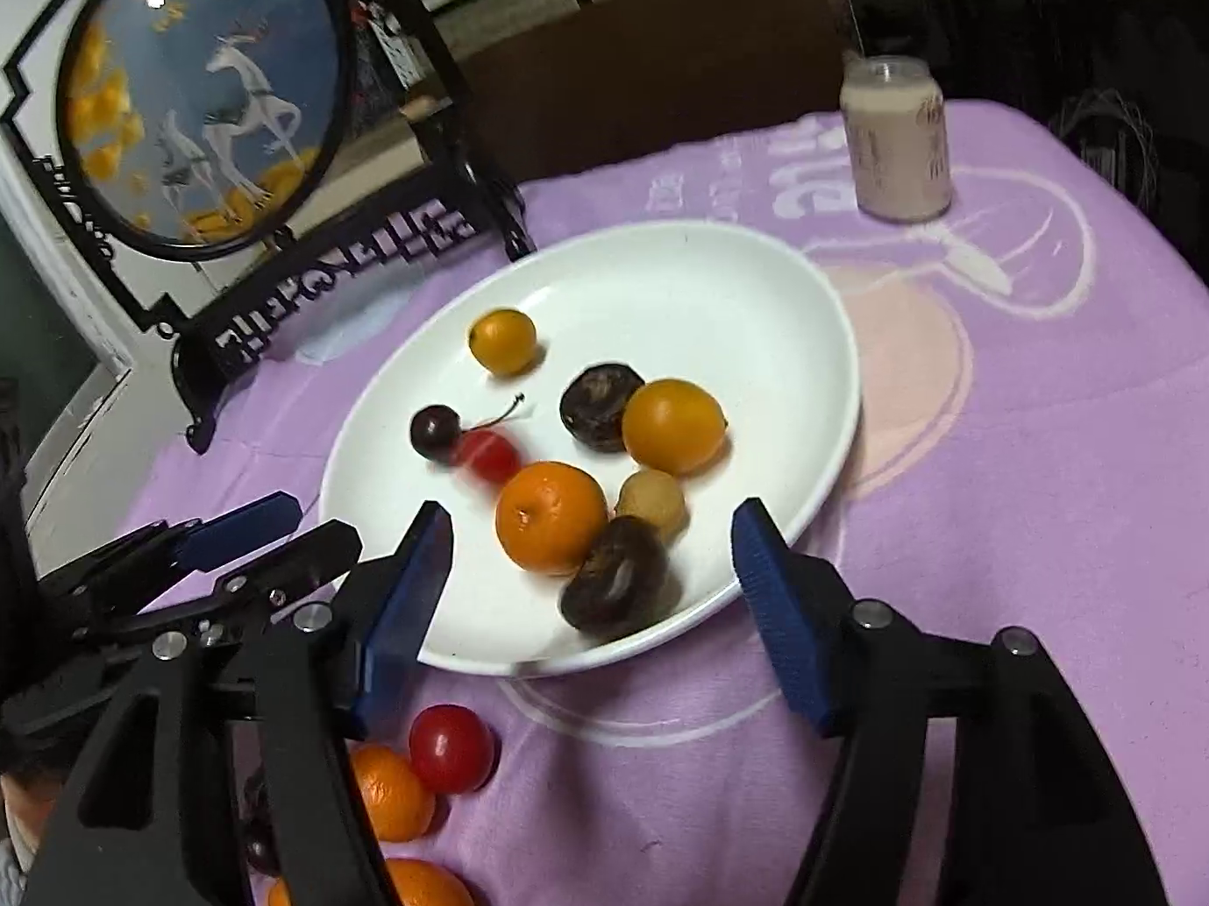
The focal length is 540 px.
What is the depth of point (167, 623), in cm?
9.8
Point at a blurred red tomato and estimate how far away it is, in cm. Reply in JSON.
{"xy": [489, 458], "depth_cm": 21.9}
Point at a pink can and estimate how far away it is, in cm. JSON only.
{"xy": [897, 138], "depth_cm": 24.3}
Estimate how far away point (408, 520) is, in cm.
24.6
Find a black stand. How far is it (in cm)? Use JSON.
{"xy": [199, 88], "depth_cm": 30.3}
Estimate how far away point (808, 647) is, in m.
0.073
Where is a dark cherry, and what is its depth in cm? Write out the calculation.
Position in the image: (434, 431)
Edges: (426, 459), (444, 404)
Size in the image = √((444 - 426)² + (459 - 404)²) = 58 px
Real size ≈ 2.8 cm
Depth = focal length · real size / size in the image = 540 · 2.8 / 58 = 26.1 cm
